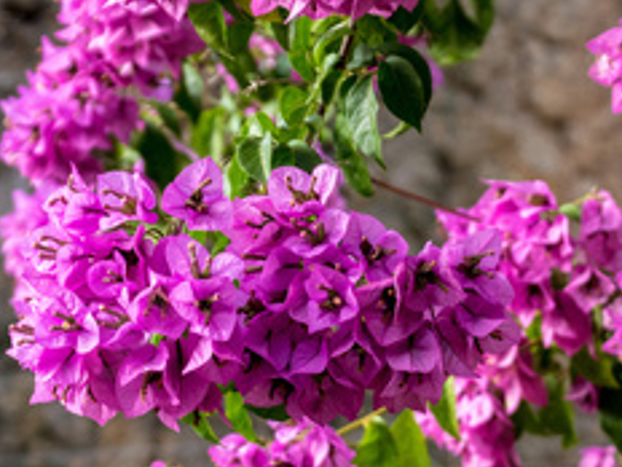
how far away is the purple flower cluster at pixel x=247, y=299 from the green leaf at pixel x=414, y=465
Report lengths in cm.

29.2

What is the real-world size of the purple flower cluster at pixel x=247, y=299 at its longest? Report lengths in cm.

23.4

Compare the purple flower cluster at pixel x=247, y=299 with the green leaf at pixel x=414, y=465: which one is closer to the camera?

purple flower cluster

